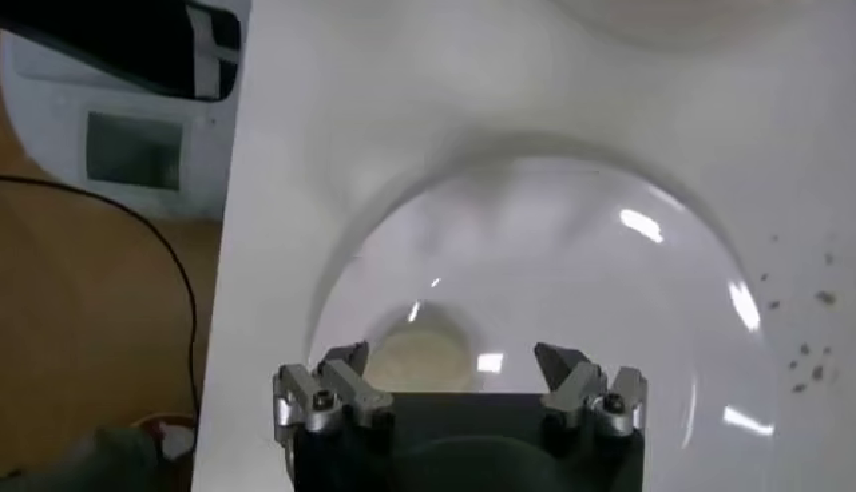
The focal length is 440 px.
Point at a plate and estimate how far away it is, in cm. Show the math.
Location: (542, 250)
Endpoints: (374, 229), (775, 383)
Size in pixels = √((775 - 374)² + (383 - 229)²) = 430 px
True size ≈ 30.8 cm
Distance from the camera = focal length × true size / size in pixels = 440 × 30.8 / 430 = 31.5 cm
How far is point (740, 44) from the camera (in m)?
0.324
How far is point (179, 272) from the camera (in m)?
0.951
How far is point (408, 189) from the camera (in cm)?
30.9
